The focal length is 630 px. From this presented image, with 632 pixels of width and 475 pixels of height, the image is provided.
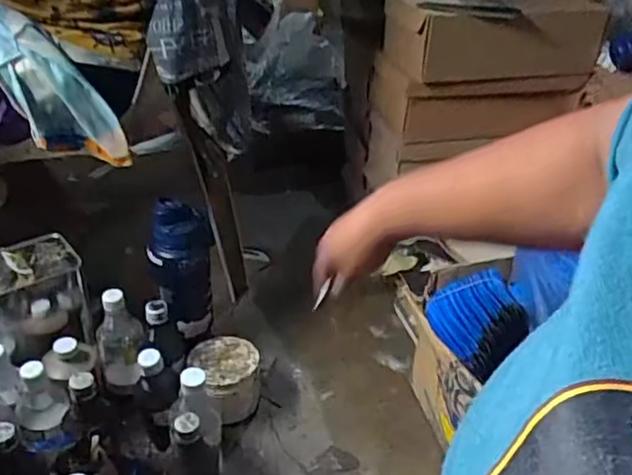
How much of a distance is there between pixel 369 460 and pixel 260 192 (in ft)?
2.512

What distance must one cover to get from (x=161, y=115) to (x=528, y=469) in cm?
83.9

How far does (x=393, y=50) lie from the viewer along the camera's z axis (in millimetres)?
1007

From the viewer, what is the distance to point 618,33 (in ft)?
3.377

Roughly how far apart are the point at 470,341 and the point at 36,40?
0.641m

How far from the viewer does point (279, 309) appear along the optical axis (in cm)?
116.4

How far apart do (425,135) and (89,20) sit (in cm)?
53.9

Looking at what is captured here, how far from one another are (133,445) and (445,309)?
494 millimetres

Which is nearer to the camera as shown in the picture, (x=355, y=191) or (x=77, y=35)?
(x=77, y=35)

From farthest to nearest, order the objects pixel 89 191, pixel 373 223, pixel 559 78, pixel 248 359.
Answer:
pixel 89 191 > pixel 559 78 > pixel 248 359 > pixel 373 223

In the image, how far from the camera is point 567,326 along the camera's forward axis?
0.182m

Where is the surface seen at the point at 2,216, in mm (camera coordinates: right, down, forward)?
(-545, -35, 1100)

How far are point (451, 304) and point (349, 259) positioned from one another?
321 millimetres

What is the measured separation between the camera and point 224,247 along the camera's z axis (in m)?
1.133

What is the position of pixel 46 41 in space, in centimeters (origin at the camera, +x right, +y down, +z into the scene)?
(-32.4, -23.5, 77.1)

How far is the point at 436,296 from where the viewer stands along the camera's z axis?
87.5cm

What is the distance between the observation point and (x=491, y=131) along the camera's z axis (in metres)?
1.076

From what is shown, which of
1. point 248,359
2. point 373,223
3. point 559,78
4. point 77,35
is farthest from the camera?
point 559,78

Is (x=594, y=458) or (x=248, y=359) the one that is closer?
(x=594, y=458)

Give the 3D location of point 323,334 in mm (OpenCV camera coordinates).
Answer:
(13, 172, 1112)

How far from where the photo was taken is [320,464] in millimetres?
906

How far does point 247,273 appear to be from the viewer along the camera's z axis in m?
1.225

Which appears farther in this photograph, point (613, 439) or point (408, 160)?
point (408, 160)
